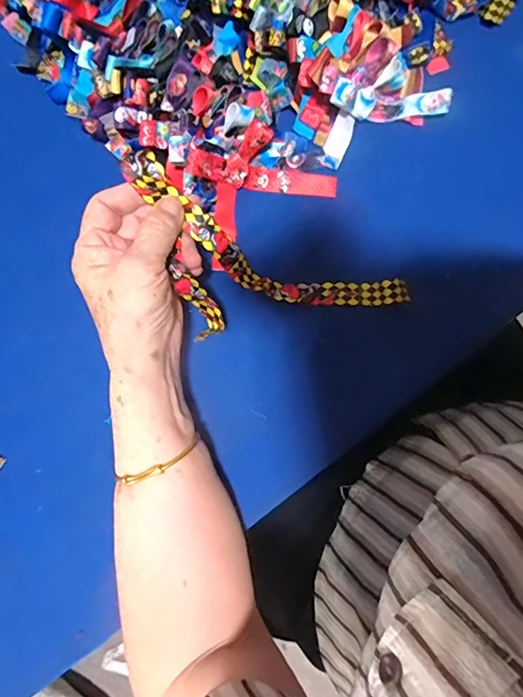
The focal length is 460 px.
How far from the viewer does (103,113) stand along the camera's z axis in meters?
0.41

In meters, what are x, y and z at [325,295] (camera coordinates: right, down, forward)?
(0.056, -0.046, 0.401)

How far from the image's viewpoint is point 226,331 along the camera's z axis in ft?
1.29

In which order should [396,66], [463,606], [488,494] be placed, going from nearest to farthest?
[463,606] < [488,494] < [396,66]

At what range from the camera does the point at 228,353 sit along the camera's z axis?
0.39m

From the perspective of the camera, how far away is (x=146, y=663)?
294 millimetres

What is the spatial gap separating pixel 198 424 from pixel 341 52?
0.37 m

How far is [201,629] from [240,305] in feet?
0.79

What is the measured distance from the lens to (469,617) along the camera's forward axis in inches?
7.55

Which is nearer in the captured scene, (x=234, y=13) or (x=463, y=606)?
(x=463, y=606)

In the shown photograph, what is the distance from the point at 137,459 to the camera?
30.5cm

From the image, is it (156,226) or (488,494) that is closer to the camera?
(488,494)

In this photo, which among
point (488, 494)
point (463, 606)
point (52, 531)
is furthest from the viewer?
point (52, 531)

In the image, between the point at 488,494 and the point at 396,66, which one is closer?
the point at 488,494

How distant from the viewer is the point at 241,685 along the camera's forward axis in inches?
10.64

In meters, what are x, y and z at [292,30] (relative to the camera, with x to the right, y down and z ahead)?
(0.028, -0.283, 0.406)

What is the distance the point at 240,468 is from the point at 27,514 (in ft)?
0.58

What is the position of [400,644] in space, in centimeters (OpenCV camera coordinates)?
(6.4, 13.6, 21.0)

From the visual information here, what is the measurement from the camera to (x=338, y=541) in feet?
1.35

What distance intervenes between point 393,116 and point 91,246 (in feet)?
1.02

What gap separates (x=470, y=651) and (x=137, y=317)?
24.6cm

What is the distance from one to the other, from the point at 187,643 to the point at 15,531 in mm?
176

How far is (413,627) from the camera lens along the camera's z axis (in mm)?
207
